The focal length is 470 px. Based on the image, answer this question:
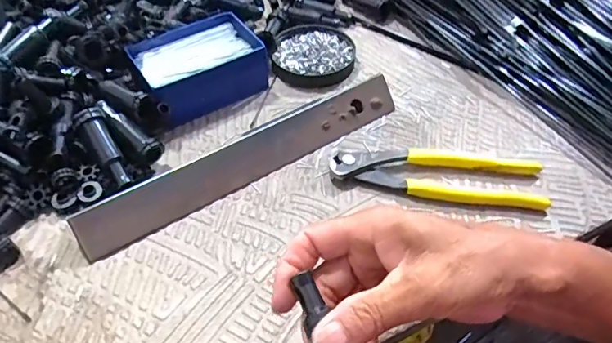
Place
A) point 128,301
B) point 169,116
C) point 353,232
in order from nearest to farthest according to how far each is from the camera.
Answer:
point 353,232 → point 128,301 → point 169,116

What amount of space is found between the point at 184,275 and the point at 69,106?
0.177 metres

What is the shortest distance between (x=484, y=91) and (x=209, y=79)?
26.3 centimetres

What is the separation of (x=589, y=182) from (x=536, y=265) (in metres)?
0.202

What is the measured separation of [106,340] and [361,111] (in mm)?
270

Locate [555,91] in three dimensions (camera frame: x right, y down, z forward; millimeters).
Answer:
(228, -73, 430)

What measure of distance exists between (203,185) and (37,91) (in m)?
0.151

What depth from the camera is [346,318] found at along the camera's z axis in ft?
0.706

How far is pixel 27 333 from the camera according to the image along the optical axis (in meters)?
0.308

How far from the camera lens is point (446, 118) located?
1.417 ft

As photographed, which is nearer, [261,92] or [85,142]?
[85,142]

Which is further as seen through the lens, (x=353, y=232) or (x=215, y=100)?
(x=215, y=100)

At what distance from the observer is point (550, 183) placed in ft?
1.248

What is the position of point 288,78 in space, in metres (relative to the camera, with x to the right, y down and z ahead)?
(-0.017, -0.092, 0.466)

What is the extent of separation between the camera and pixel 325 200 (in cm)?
37.1

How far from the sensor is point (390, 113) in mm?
437

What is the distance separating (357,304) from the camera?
21.7 cm

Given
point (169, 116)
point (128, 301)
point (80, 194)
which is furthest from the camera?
point (169, 116)

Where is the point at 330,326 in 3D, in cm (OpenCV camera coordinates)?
(1.1, 7.1, 21.5)

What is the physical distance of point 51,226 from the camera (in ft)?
1.187

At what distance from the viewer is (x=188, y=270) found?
33.2cm

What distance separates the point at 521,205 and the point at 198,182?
25.0 centimetres

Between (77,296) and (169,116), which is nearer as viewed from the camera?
(77,296)
